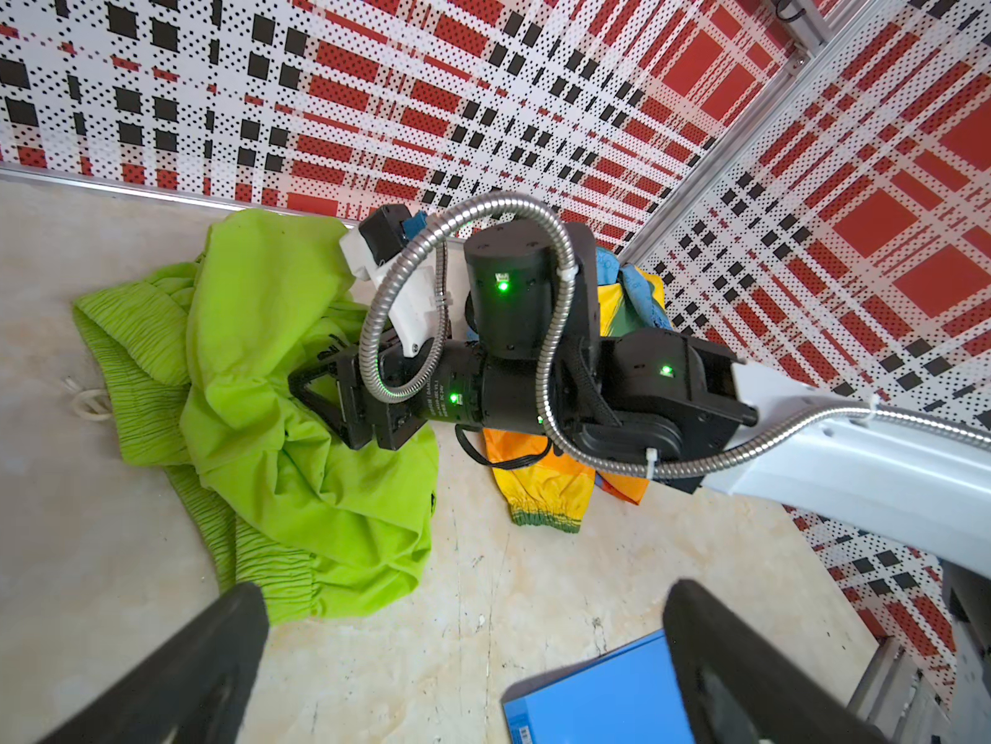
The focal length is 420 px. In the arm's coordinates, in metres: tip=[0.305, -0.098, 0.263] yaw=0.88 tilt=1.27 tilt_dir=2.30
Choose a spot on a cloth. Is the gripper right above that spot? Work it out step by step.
Cloth: at (260, 360)
Where the gripper would land: (287, 734)
Offset right in the image ≈ -0.079 m
Offset up in the image ≈ 0.164 m
Image right, in the arm's axes = (cos(yaw), sin(yaw)) = (cos(0.88), sin(0.88)) = (0.637, 0.771)
Image up, in the arm's axes = (-sin(yaw), cos(yaw)) = (-0.771, 0.637)
Move = offset right · image right + offset up · image up = -0.079 · (0.637, 0.771) + 0.164 · (-0.771, 0.637) = (-0.177, 0.044) m
Goal = tip + move = (0.305, -0.098) + (-0.177, 0.044) = (0.128, -0.054) m
Distance to move = √((-0.177)² + 0.044²) = 0.182 m
Lined up (within 0.02 m)? 0.182 ≥ 0.02, so no
